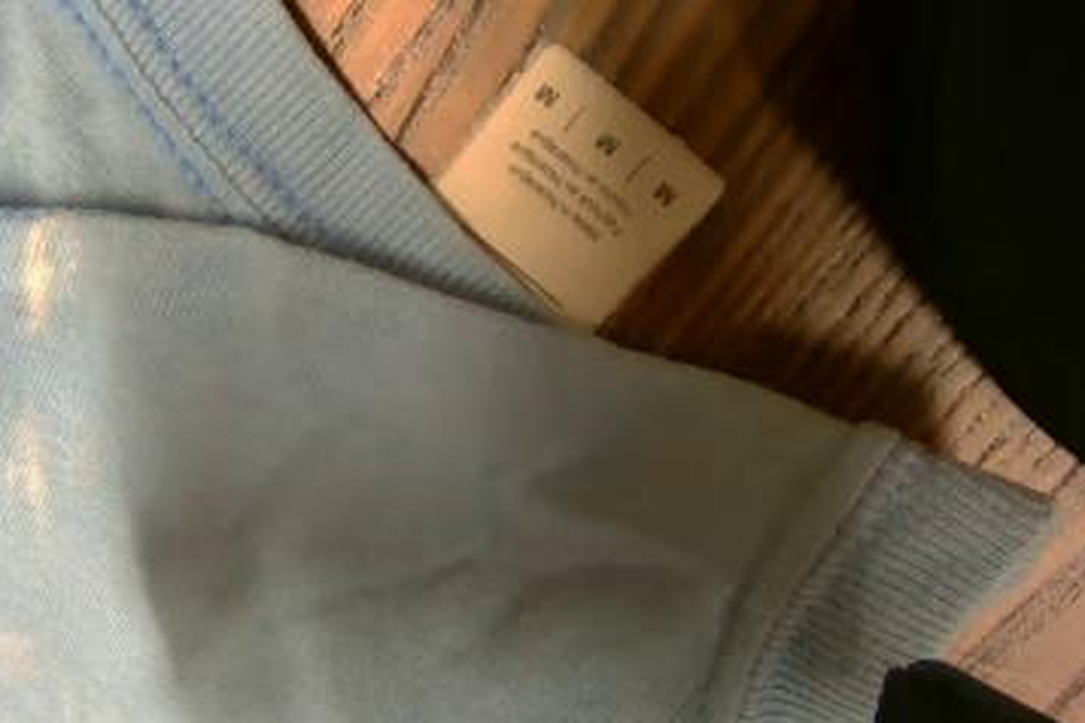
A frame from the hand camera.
the white label span across = 2.6 centimeters.
distance camera to the cloth @ [1, 356] = 13.3 centimeters.
depth reading for the white label = 11.4 centimeters.
